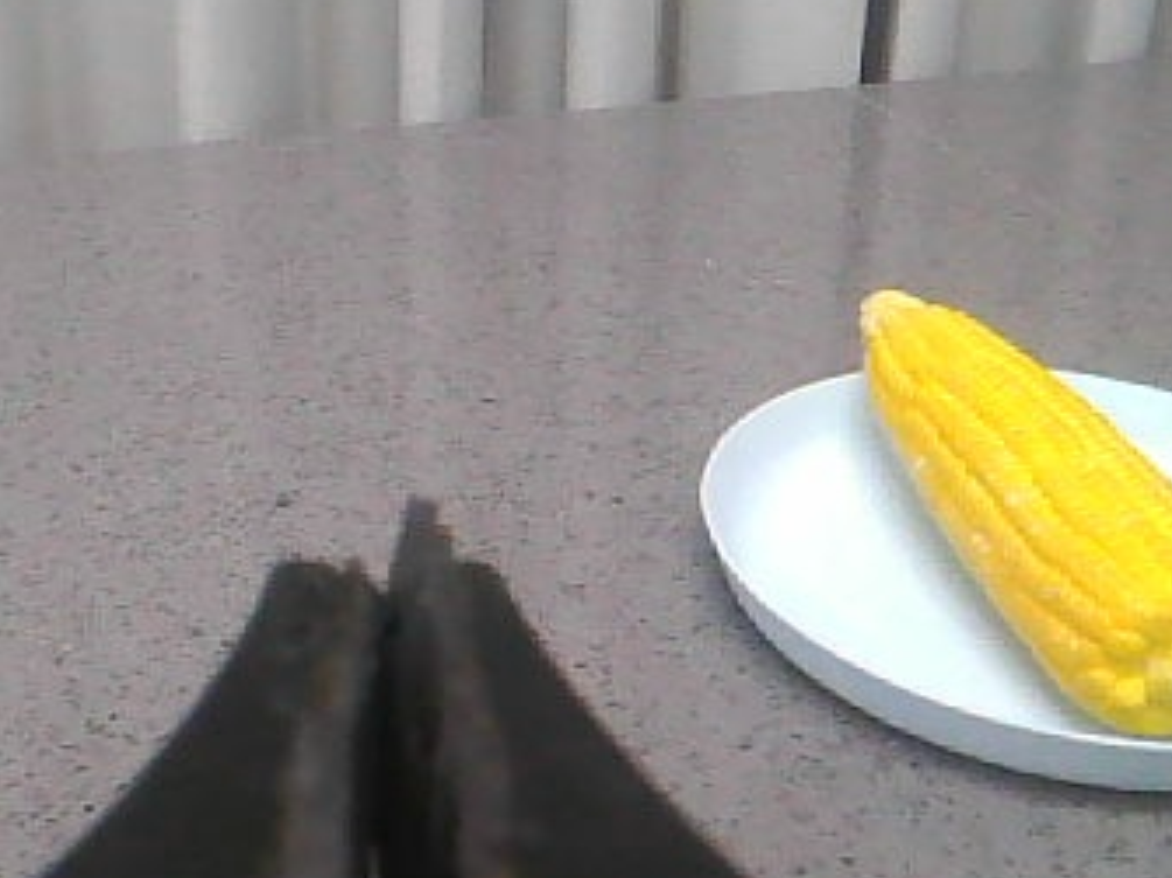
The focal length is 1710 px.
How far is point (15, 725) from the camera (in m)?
0.409
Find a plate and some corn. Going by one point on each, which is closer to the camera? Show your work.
Plate: at (851, 582), depth ≈ 45.5 cm
Corn: at (1152, 624), depth ≈ 38.0 cm
Compare the depths: 38.0 < 45.5
Closer: corn
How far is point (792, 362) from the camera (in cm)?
58.0
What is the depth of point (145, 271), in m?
0.663
